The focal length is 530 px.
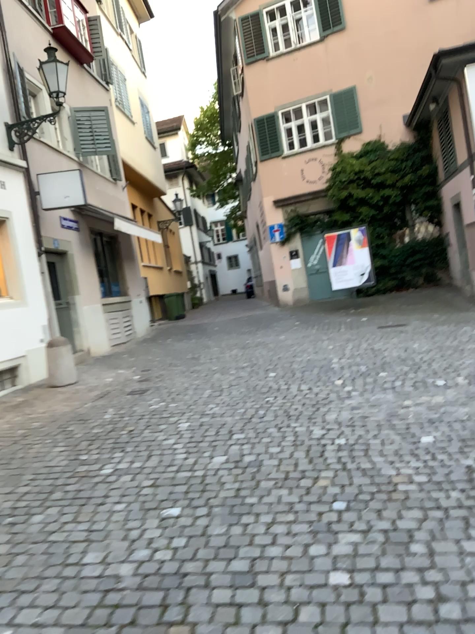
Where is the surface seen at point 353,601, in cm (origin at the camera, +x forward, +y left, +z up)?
(206, -46, -114)

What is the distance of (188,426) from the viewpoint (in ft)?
14.8

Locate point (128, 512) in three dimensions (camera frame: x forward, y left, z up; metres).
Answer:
(3.02, 0.62, -1.16)

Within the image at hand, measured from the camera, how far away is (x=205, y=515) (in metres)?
2.89

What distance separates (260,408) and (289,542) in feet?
7.48

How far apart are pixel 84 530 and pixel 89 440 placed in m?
1.56

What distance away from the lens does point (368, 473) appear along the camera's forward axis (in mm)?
3223

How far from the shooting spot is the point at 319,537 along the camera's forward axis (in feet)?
8.32

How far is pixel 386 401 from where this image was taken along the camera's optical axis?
4.70 metres

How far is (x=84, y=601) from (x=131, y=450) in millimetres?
1811

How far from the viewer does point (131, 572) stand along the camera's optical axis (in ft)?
7.95

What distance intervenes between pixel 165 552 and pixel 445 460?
1829mm

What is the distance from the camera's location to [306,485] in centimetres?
313

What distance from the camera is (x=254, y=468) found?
3.47 meters

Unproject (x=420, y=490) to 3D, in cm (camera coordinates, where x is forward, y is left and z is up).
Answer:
(293, -102, -100)

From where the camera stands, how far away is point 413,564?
2252mm
